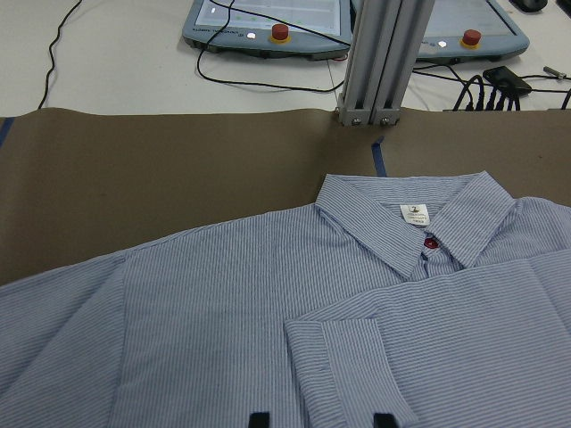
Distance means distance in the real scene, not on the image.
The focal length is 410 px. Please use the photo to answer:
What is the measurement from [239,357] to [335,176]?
202 millimetres

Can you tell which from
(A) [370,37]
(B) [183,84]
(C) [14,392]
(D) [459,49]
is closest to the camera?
(C) [14,392]

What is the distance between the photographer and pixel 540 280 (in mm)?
361

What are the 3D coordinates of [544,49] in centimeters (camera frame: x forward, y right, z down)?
(79.7, 50.1, -31.7)

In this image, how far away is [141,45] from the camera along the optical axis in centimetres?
73.7

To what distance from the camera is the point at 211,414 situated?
0.281 metres

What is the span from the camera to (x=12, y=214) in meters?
0.375

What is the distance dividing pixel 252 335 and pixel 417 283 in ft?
0.478

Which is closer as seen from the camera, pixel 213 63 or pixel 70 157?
pixel 70 157

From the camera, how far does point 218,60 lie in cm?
72.0

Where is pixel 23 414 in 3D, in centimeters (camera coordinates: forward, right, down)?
(27.5, -17.7, 13.6)

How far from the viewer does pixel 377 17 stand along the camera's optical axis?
36.7 cm

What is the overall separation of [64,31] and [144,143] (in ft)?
1.574

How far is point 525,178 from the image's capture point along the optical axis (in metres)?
0.436

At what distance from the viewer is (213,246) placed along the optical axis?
364 mm

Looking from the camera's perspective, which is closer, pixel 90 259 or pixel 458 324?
pixel 458 324

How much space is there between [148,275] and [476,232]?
29.7 cm

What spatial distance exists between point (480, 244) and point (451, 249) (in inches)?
1.13

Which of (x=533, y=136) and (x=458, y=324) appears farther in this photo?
(x=533, y=136)

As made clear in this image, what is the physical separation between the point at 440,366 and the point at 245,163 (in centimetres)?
25.8

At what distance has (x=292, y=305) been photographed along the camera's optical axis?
33.3 centimetres

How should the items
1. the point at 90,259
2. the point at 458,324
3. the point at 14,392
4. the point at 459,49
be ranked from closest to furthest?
the point at 14,392, the point at 458,324, the point at 90,259, the point at 459,49

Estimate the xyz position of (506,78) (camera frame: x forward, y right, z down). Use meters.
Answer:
(0.709, 0.378, -0.230)
